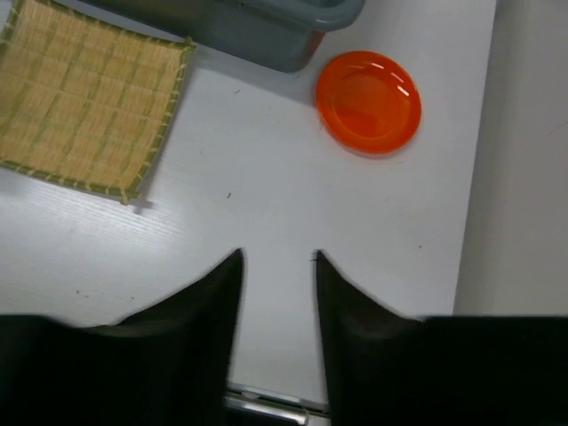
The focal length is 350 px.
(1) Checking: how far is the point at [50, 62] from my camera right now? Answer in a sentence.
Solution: The point at [50, 62] lies at roughly 0.408 m from the camera.
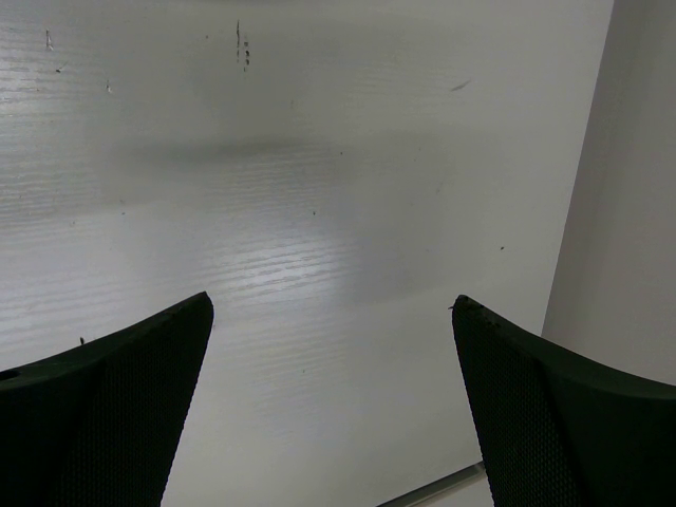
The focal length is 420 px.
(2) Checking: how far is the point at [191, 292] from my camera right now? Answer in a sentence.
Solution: The point at [191, 292] lies at roughly 0.207 m from the camera.
